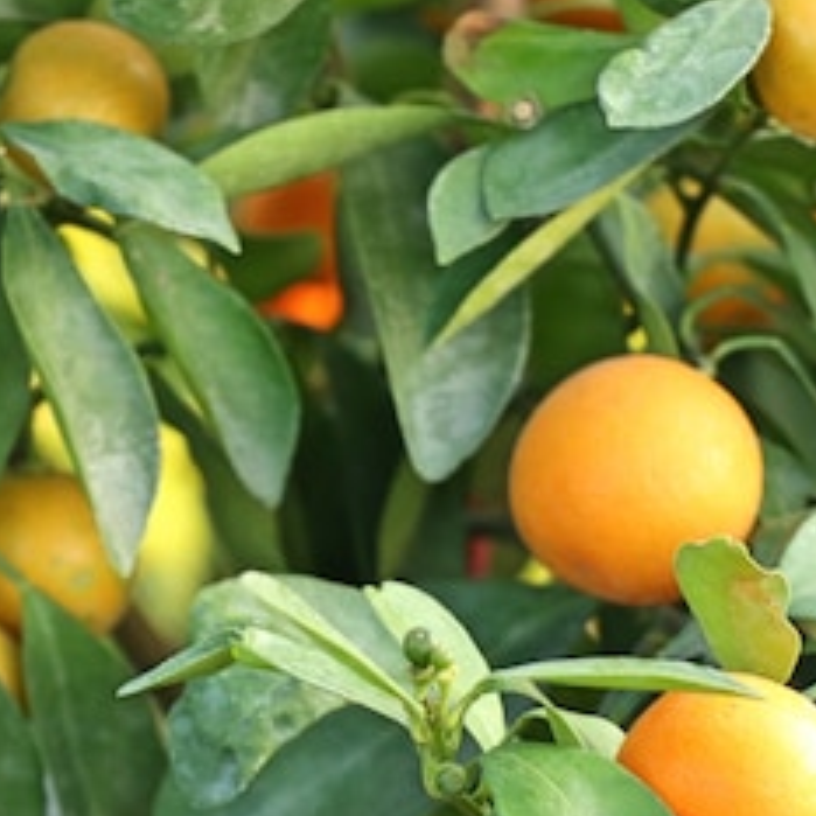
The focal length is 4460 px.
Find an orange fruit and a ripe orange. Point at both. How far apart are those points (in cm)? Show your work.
Orange fruit: at (632, 474), depth ≈ 77.5 cm
Ripe orange: at (751, 800), depth ≈ 69.1 cm
Offset across the image ≈ 5.3 cm
Depth offset = 77.5 − 69.1 = 8.4 cm
Straight-line distance = √(offset across the image² + depth offset²) = √(5.3² + 8.4²) = 9.9 cm
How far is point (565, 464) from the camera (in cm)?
78.5
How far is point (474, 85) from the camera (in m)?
0.815
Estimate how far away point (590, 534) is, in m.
0.781
